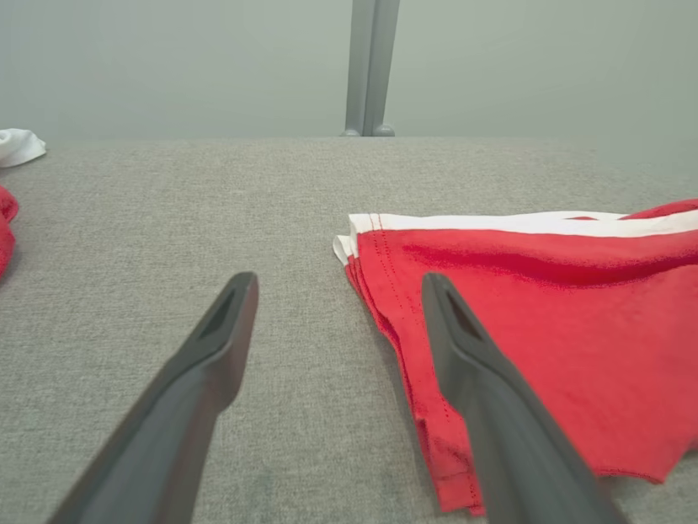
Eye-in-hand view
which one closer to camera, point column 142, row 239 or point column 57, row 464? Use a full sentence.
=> Of the two, point column 142, row 239 and point column 57, row 464, the one nearest the camera is point column 57, row 464.
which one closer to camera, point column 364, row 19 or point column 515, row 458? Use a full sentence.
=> Of the two, point column 364, row 19 and point column 515, row 458, the one nearest the camera is point column 515, row 458.
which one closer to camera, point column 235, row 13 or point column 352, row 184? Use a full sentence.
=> Of the two, point column 235, row 13 and point column 352, row 184, the one nearest the camera is point column 352, row 184.
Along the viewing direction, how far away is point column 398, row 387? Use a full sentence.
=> Point column 398, row 387 is at a depth of 7.4in.
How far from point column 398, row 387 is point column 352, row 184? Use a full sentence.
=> Point column 352, row 184 and point column 398, row 387 sit about 6.9in from each other.
